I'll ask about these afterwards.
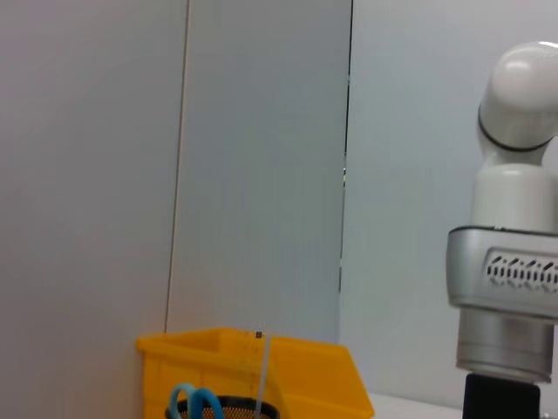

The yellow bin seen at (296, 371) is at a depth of 60 centimeters.
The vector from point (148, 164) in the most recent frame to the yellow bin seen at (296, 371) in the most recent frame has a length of 28 centimeters.
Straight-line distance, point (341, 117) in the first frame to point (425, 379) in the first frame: 46 centimeters.
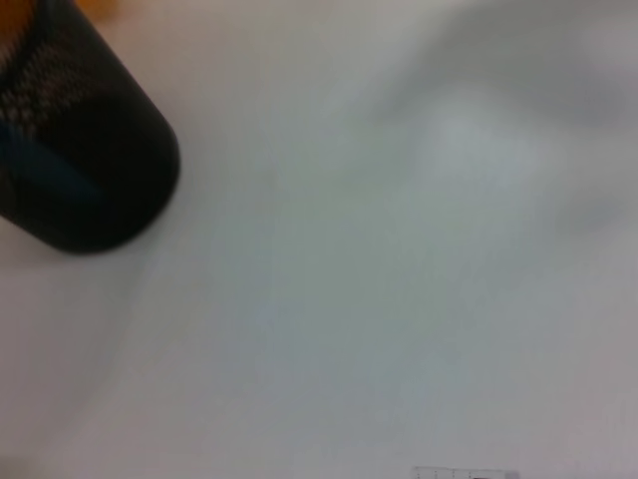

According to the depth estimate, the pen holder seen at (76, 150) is 22 centimeters from the camera.
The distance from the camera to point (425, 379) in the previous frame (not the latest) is 85 centimeters.
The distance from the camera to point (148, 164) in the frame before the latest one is 58 centimeters.
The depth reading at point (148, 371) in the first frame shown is 57 centimeters.
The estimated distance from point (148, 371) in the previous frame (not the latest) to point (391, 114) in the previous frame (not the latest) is 59 centimeters.
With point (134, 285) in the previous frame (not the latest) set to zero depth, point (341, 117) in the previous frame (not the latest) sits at 38 centimeters.
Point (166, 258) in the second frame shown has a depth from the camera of 27 centimeters.
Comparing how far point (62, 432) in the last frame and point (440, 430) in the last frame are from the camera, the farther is point (62, 432) in the last frame.
